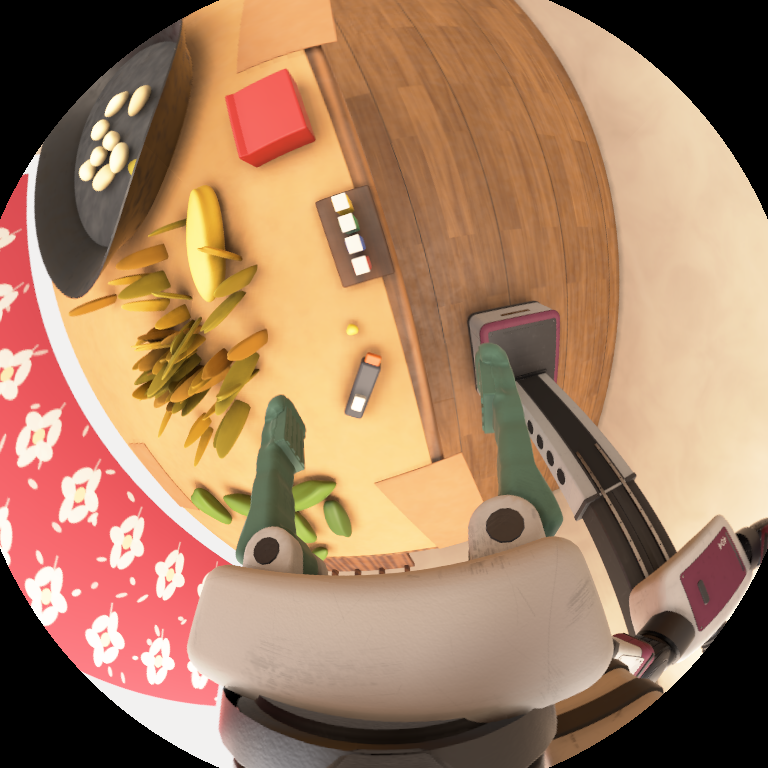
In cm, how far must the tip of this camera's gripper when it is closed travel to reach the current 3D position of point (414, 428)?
36.6

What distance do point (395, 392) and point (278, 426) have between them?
340 millimetres

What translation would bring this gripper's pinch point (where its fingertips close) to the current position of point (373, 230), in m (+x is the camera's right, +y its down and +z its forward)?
(-0.014, -0.217, 0.169)

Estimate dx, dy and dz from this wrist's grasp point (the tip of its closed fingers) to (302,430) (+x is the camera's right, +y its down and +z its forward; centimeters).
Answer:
(-4.6, 2.3, 0.2)

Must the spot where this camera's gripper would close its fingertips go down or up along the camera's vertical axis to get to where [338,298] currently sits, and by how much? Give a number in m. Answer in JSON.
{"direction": "up", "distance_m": 0.133}

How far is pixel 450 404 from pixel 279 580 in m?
1.363

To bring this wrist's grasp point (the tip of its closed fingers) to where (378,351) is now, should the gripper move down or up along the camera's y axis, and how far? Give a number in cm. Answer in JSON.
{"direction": "up", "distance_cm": 5.7}

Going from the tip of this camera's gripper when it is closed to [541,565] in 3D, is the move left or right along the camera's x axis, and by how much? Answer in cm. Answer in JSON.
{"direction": "right", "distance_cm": 2.7}

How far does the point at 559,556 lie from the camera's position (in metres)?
0.028

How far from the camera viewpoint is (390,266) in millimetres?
331

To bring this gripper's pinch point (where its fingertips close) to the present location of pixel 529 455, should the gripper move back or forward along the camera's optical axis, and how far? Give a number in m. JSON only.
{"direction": "back", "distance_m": 0.072}

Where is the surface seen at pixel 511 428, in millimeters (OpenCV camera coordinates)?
(42, 15, 75)

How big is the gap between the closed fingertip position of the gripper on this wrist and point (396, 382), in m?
0.300

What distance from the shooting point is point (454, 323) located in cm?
111.6

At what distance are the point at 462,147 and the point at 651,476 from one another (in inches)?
81.49

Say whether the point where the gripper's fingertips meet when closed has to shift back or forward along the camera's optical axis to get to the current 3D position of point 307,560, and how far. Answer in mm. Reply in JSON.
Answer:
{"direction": "back", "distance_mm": 76}

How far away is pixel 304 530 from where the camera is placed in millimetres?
637

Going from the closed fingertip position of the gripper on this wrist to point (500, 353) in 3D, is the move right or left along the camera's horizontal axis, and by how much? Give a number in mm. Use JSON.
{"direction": "right", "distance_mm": 56}

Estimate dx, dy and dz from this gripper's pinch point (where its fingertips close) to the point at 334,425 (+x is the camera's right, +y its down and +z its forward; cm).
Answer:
(-9.7, 7.7, 34.8)

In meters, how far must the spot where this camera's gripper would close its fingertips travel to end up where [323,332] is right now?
0.284
